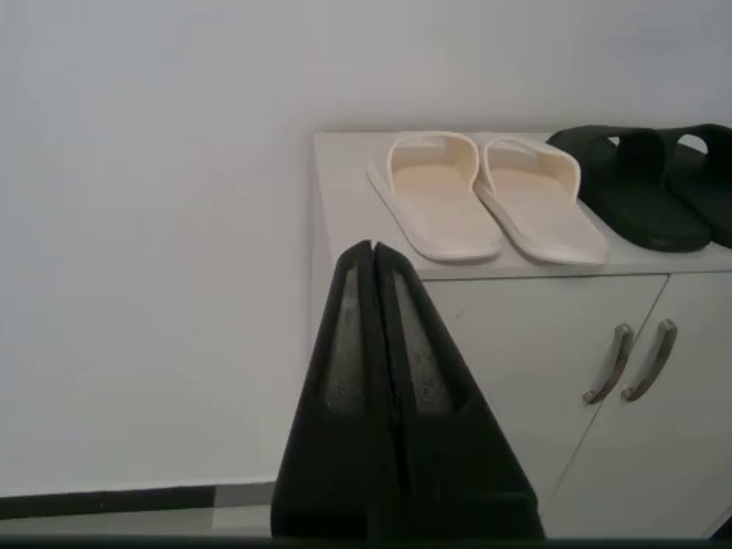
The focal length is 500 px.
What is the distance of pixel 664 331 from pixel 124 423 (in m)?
0.627

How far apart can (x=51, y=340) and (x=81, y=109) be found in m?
0.282

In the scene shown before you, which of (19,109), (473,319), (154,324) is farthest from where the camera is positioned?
(154,324)

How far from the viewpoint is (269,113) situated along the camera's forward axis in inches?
18.16

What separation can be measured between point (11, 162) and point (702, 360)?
24.06 inches

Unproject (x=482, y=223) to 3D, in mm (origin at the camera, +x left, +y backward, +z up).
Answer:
(-71, -312, 32)

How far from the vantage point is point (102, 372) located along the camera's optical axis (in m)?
0.591

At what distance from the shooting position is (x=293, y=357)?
0.624m

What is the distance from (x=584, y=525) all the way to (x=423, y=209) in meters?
0.411

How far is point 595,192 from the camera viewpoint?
14.77 inches

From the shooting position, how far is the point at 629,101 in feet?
1.732

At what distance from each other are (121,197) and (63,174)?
55 mm

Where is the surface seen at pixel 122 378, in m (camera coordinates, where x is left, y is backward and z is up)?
(0.306, -0.601, -0.131)

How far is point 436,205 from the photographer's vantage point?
0.329 metres

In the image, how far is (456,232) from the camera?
302mm

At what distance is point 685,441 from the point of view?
17.93 inches

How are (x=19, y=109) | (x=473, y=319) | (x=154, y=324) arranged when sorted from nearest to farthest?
(x=473, y=319)
(x=19, y=109)
(x=154, y=324)

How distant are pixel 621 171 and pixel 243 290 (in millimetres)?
388

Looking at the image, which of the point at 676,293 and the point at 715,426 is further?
the point at 715,426

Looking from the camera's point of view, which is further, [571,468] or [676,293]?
[571,468]

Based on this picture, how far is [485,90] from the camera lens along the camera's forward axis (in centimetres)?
49.1

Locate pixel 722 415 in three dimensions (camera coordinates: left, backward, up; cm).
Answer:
(-30.2, -43.9, -12.0)

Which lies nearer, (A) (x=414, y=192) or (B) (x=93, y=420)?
(A) (x=414, y=192)
